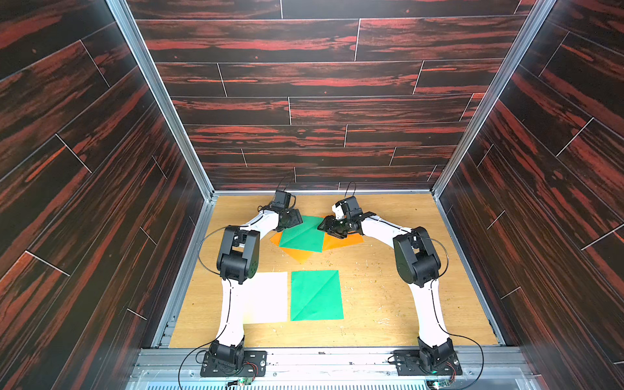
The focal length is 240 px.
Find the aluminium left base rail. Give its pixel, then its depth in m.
(162, 339), 0.822 m
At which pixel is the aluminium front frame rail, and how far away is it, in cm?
(179, 368), 68.6 cm
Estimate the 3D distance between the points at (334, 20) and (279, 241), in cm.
79.2
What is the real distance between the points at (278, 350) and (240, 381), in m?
0.14
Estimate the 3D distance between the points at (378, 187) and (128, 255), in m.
1.09
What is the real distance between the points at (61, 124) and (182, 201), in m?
0.52
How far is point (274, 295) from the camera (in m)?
0.89
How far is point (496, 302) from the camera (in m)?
0.87
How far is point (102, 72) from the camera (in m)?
0.64
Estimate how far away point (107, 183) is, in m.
0.65
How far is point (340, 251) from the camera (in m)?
1.01
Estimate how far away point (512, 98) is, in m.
0.85
